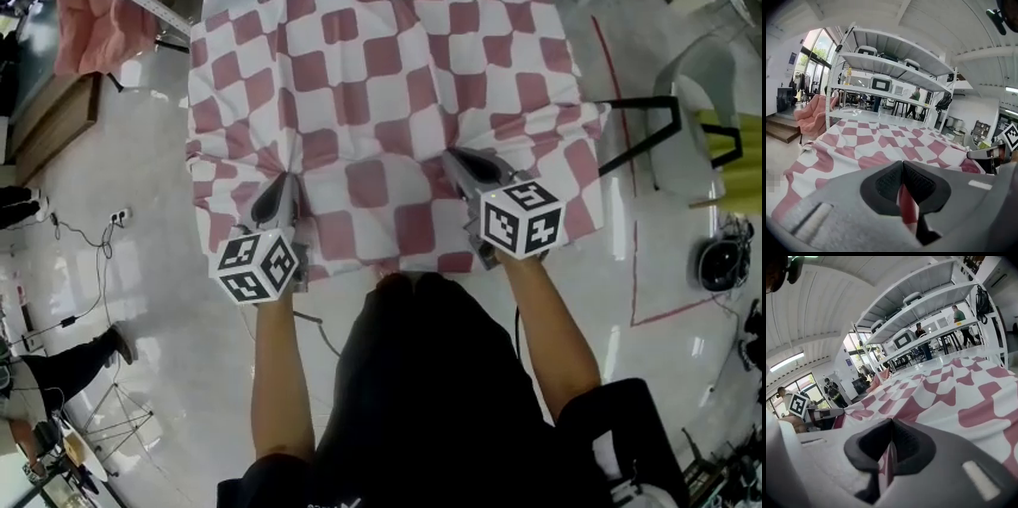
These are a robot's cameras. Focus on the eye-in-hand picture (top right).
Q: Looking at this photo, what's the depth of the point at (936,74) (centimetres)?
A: 140.0 cm
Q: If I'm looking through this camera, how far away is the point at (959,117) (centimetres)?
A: 371.4 cm
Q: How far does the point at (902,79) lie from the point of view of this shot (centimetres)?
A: 138.9 cm
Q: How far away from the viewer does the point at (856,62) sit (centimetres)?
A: 89.1 cm
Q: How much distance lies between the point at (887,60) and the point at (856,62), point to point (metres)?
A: 0.529 m
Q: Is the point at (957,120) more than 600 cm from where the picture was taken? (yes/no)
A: No
